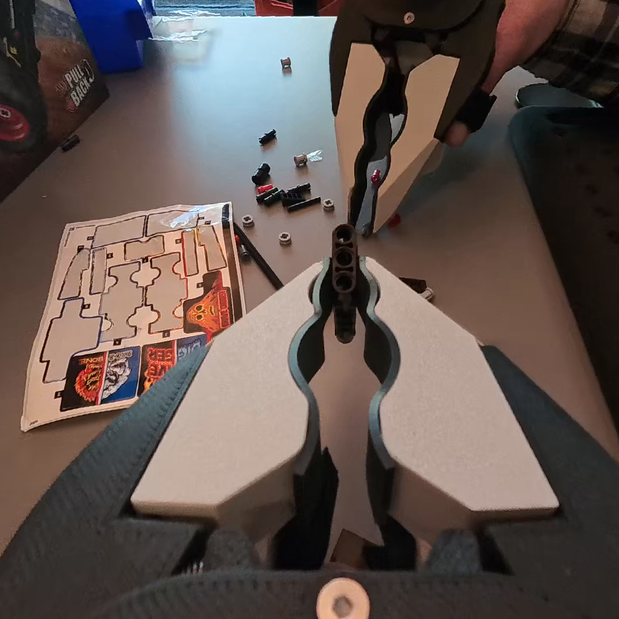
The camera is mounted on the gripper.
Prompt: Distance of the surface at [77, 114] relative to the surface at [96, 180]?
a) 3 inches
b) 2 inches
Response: a

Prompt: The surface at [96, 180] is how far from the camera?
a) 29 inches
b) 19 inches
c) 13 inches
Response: c

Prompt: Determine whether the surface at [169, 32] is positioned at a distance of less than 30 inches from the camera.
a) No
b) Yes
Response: b

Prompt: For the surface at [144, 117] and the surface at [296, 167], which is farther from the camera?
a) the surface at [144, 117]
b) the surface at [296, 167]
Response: a

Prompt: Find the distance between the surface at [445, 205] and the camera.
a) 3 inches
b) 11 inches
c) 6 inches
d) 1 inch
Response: b

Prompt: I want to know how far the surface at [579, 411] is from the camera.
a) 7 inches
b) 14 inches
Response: a

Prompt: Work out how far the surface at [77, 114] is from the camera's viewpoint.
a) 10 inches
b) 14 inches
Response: b

